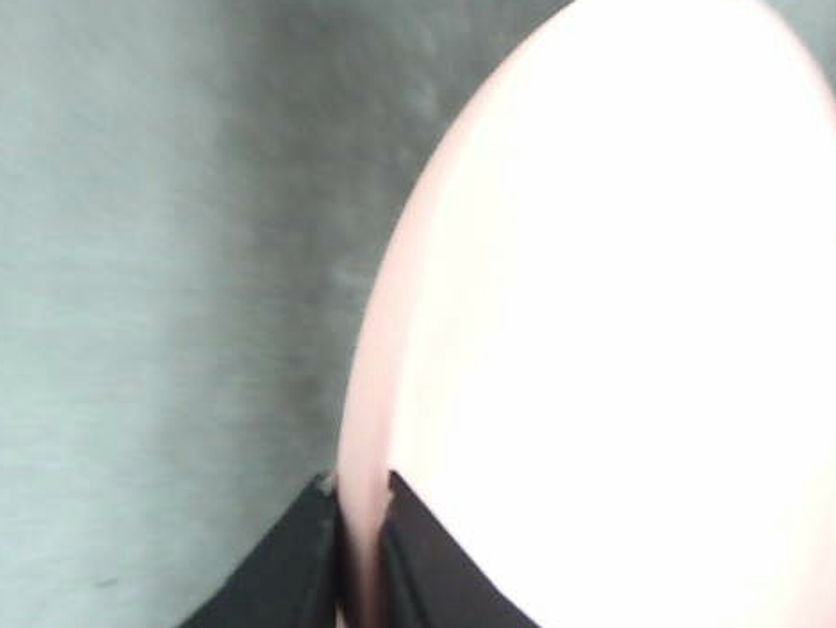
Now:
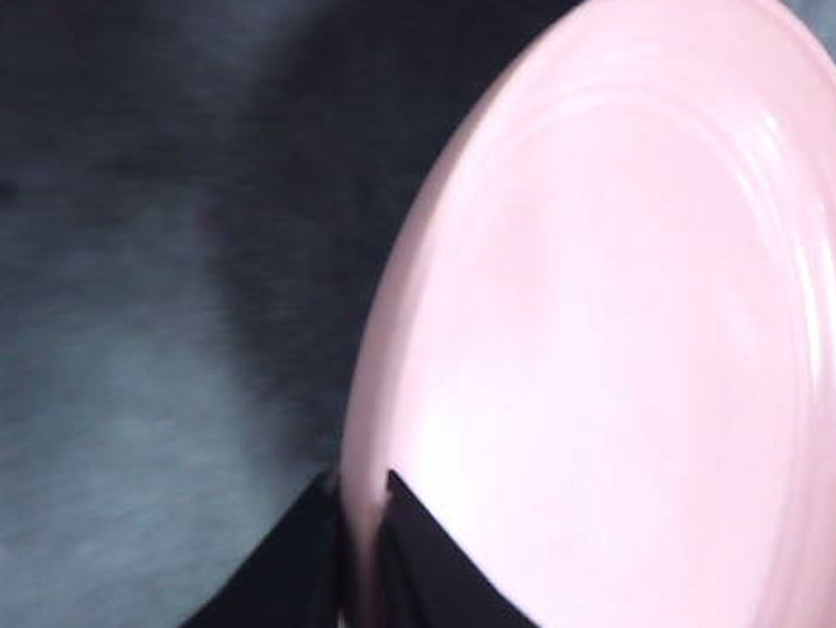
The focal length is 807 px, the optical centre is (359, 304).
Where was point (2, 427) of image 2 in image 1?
out of view
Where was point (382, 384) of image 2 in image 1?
moved
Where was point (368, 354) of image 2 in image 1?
moved
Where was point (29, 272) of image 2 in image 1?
out of view
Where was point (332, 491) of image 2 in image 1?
on the gripper
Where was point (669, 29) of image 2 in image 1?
out of view
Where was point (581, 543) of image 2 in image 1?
out of view
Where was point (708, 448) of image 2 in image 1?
out of view
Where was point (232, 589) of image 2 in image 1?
on the gripper
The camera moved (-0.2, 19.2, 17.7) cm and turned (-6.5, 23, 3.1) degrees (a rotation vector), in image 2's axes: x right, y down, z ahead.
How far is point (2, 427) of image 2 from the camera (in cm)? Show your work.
In image 1: out of view, so can't triangulate
Depth by eye ≈ 17.0 cm
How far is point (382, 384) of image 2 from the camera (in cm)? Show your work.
In image 1: it moved, so can't triangulate
Depth by eye ≈ 9.5 cm
